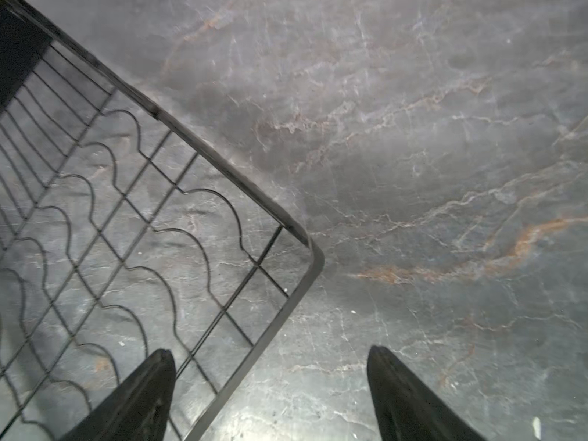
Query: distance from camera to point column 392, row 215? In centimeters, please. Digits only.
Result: 17.2
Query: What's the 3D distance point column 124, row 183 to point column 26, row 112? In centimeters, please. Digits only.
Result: 21.5
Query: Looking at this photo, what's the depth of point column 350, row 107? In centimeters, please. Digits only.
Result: 19.3
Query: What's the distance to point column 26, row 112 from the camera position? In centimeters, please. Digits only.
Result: 28.6
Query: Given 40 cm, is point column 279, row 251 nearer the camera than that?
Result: Yes.
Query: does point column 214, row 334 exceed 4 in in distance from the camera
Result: Yes.
